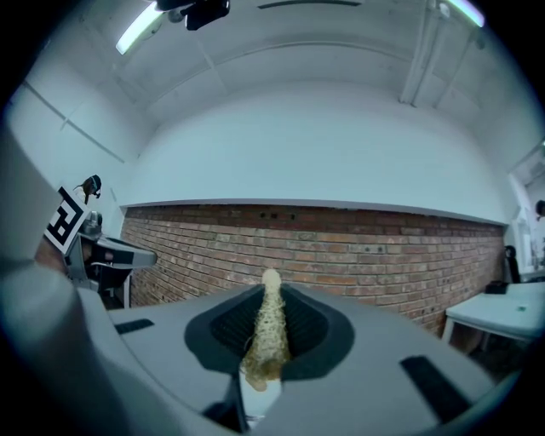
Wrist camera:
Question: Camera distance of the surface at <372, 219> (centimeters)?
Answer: 67.4 centimeters

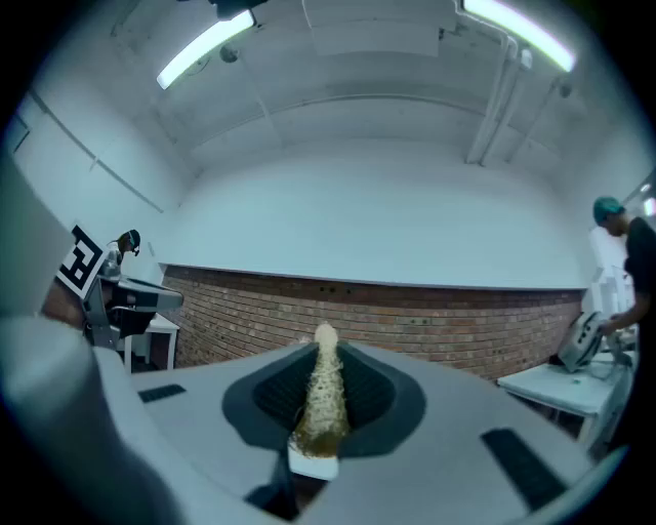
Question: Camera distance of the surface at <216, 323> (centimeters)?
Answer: 113.7 centimeters

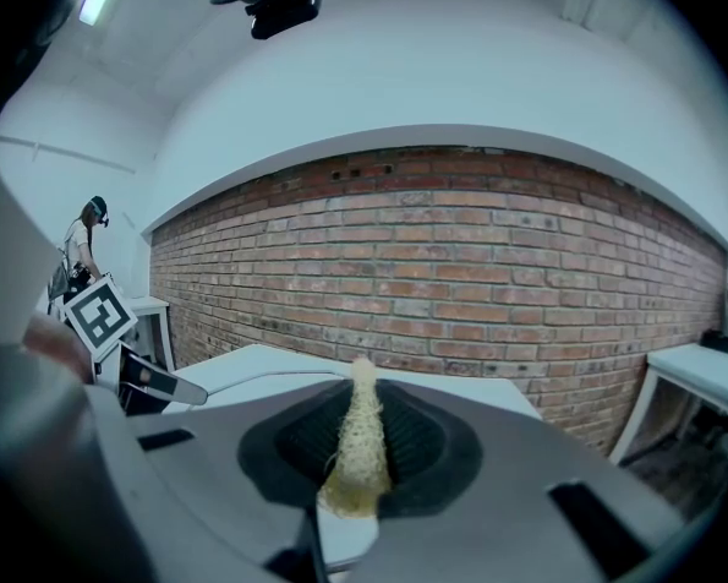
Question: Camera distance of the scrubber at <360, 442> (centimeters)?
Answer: 8.4 centimeters

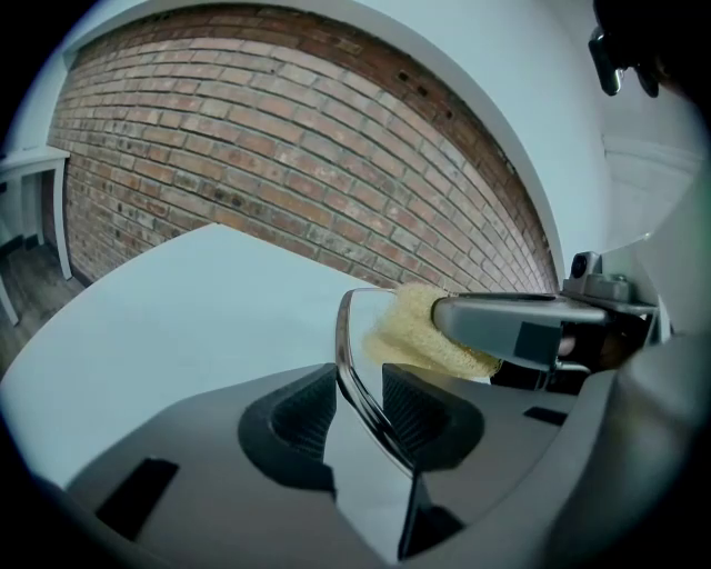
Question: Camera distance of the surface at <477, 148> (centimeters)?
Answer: 43.6 centimeters

